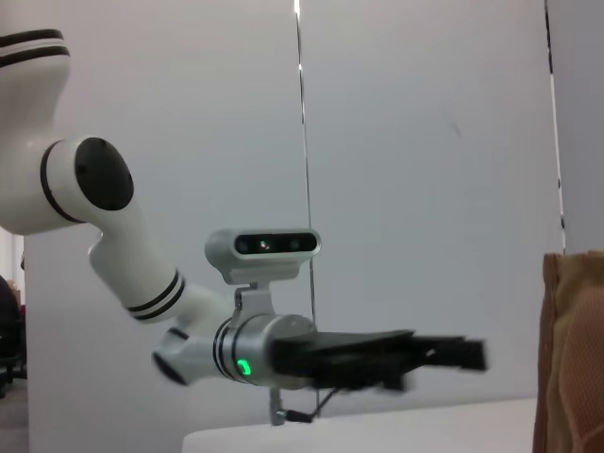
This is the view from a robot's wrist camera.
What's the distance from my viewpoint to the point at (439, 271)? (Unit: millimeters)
approximately 899 millimeters
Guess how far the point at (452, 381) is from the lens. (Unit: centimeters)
approximately 88.8 centimeters
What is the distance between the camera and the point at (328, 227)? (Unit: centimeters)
approximately 88.1 centimeters
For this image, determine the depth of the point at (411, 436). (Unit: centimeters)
approximately 76.1 centimeters
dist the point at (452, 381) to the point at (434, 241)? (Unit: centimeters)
approximately 21.8 centimeters
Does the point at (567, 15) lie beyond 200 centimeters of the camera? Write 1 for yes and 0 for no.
0
